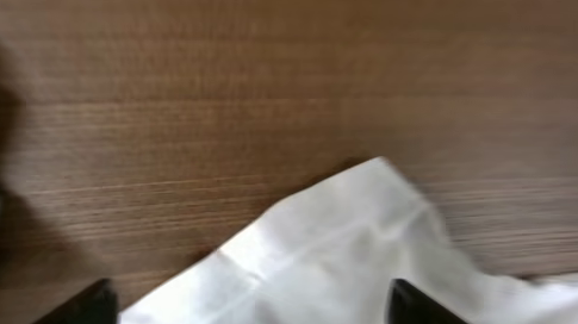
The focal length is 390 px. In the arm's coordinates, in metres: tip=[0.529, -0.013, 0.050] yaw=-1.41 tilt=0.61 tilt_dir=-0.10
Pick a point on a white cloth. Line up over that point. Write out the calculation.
White cloth: pixel (272, 310)
Where the gripper would land: (225, 264)
Gap right in the image: about 0.020 m
Gap up in the image: about -0.018 m
Image right, in the arm's axes = (cos(yaw), sin(yaw)) = (cos(-1.41), sin(-1.41)) = (0.160, -0.987)
Image up, in the arm's axes = (-sin(yaw), cos(yaw)) = (0.987, 0.160)
Move = gap right * image right + gap up * image up = 0.020 * (0.160, -0.987) + (-0.018) * (0.987, 0.160) = (-0.015, -0.023) m
Goal = tip + move = (0.529, -0.013) + (-0.015, -0.023) = (0.514, -0.036) m
Distance to move = sqrt((-0.015)^2 + (-0.023)^2) = 0.027 m
Lined up before moving (within 0.02 m)? 0.027 >= 0.02, so no
